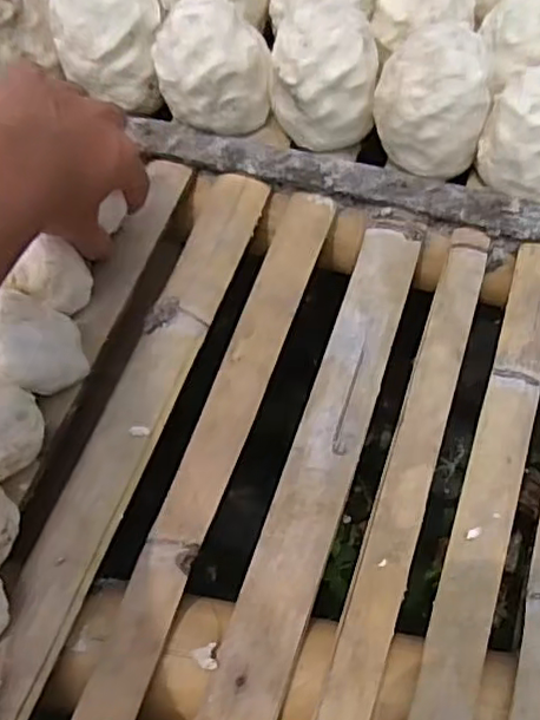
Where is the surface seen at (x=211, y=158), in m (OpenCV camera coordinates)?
(-0.041, -0.148, 0.596)

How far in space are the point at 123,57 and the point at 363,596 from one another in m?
0.443

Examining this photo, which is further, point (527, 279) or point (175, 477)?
point (527, 279)

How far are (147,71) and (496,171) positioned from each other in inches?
11.01

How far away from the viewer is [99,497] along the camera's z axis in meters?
0.448

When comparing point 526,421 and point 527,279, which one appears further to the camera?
point 527,279

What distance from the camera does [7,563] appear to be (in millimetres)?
434

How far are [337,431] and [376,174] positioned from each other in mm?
227

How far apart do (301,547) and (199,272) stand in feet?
0.757

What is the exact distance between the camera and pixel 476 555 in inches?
16.00

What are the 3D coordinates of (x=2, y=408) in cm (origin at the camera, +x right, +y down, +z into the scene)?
(-15.4, 3.3, 43.0)

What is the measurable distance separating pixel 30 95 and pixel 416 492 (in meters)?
0.321

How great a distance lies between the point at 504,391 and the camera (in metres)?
0.477

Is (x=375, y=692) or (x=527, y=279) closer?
(x=375, y=692)

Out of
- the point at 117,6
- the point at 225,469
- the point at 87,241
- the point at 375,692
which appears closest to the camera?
the point at 375,692

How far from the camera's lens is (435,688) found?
35.9cm

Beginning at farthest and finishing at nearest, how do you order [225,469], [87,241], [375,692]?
[87,241] → [225,469] → [375,692]

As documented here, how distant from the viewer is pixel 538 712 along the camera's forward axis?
0.352 metres

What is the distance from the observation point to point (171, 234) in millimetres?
588

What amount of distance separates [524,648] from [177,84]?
0.469 m

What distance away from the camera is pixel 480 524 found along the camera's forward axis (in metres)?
0.417

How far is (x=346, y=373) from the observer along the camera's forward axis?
1.605 ft

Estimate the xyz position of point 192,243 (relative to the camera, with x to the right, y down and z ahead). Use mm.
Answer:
(-55, -81, 566)
